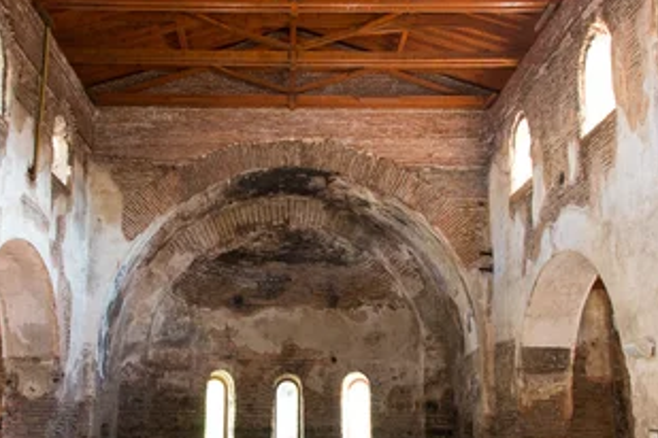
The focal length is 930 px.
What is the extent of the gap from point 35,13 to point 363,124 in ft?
19.9

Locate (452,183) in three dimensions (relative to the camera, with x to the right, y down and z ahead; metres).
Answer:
(2.18, -0.61, 16.56)

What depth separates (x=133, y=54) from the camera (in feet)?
47.7

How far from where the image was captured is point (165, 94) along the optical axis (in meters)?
16.3

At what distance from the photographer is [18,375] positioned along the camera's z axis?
1435 cm

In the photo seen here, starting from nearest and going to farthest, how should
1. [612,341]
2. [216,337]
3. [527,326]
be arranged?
[527,326]
[612,341]
[216,337]

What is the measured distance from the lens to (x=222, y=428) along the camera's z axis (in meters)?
20.7

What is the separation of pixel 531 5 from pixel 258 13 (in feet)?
13.8

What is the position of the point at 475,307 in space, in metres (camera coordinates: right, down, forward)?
(2.55, 1.55, 16.25)

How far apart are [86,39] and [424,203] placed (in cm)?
635

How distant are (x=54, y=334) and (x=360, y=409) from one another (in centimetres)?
882

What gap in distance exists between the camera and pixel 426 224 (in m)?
16.5

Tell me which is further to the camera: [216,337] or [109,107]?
[216,337]

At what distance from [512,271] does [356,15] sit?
4.79 metres

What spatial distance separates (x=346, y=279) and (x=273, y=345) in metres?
2.22

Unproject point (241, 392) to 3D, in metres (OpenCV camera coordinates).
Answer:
(-1.96, 3.89, 20.60)

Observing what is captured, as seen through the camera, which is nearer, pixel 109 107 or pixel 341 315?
pixel 109 107

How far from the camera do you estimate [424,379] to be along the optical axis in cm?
1914

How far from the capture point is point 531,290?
14000mm

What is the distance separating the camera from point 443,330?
743 inches

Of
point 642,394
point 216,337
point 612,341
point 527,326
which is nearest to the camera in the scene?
point 642,394

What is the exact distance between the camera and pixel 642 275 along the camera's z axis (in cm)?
1004

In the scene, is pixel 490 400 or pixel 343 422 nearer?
pixel 490 400
